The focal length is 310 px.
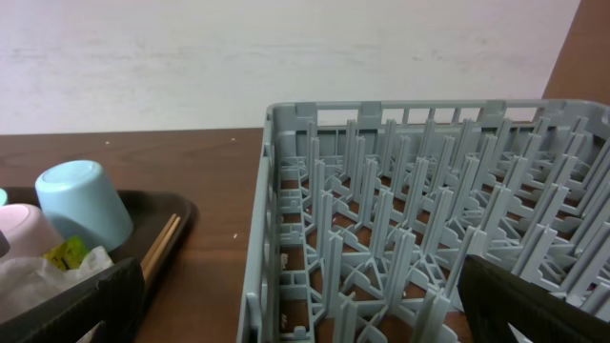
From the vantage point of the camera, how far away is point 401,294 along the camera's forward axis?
0.251m

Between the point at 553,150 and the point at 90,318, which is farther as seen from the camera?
the point at 553,150

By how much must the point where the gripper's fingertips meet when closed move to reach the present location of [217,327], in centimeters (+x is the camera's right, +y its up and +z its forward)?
(-7.0, -9.5, 15.9)

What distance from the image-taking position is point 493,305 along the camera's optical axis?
3.00 inches

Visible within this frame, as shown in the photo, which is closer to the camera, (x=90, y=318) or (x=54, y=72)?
(x=90, y=318)

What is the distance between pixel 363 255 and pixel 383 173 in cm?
16.4

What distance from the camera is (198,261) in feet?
1.034

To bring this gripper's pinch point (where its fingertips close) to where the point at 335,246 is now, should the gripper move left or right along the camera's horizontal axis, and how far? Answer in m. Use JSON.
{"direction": "right", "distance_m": 0.027}

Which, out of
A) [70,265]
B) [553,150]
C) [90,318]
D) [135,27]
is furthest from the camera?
[135,27]

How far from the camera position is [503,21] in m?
0.533

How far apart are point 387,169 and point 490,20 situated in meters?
0.346

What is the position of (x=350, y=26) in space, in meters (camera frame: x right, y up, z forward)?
(0.082, 0.246, 0.526)

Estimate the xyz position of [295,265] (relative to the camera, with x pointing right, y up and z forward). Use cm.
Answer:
(-0.6, -9.4, 30.5)

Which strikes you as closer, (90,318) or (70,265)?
(90,318)

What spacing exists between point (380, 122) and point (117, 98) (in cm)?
47.7

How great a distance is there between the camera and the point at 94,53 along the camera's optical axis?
0.527 meters

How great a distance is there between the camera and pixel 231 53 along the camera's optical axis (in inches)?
21.24

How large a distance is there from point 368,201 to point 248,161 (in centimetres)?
22.9

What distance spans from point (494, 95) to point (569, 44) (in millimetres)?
139

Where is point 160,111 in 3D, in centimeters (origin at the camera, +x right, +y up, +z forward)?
(-27.0, 11.1, 58.6)

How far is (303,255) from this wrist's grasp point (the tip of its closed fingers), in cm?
22.2

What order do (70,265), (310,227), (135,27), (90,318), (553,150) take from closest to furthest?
(90,318)
(70,265)
(310,227)
(553,150)
(135,27)

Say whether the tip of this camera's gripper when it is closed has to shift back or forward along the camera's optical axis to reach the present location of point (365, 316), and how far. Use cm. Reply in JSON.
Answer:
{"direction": "forward", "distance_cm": 16.5}

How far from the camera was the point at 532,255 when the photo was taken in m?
0.259

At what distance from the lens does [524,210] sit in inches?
14.27

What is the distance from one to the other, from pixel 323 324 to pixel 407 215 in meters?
0.295

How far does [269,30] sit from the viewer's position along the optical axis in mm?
523
